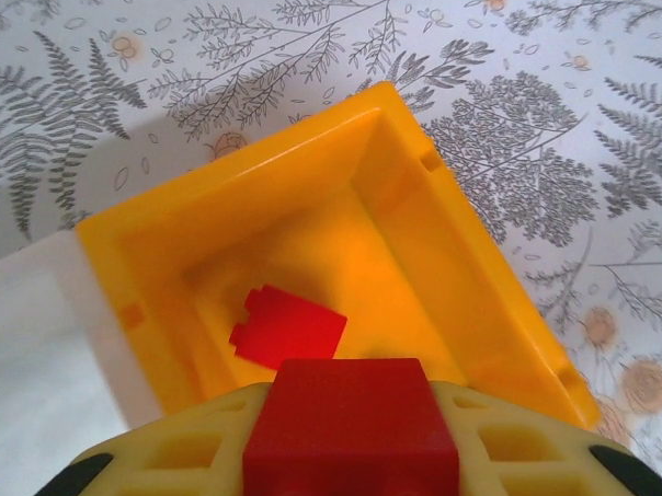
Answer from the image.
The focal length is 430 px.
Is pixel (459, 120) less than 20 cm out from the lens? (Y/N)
N

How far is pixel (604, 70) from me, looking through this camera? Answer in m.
0.259 m

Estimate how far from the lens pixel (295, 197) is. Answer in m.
0.194 m

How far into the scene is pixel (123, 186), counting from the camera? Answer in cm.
21.7 cm

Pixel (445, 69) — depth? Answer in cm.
24.8 cm

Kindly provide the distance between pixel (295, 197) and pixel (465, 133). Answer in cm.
11.3 cm

